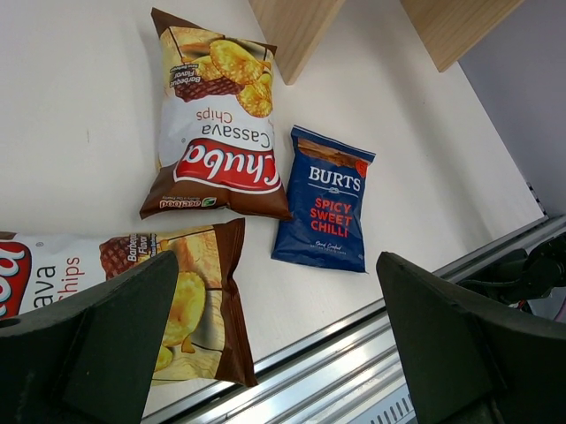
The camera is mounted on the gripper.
Does the TCP fall short of the bag seen at column 321, row 238 after 400 mm along its heading?
No
Which way should I jog the tool to line it up with the bag seen at column 321, row 238, left or right?
Right!
